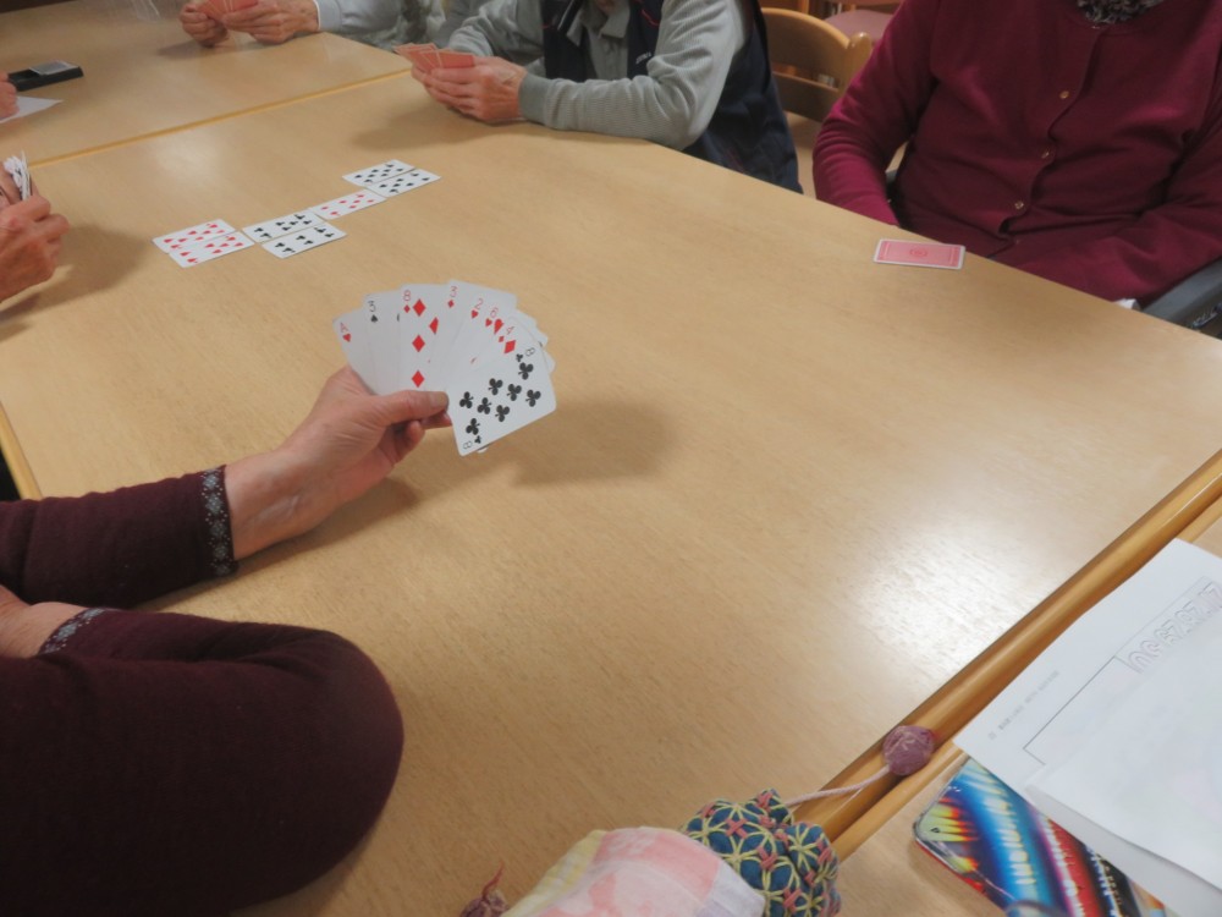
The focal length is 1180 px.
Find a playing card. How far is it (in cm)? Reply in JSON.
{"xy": [499, 399], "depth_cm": 81.7}
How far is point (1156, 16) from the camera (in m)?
1.064
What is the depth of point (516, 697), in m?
0.689
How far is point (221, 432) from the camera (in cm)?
87.7
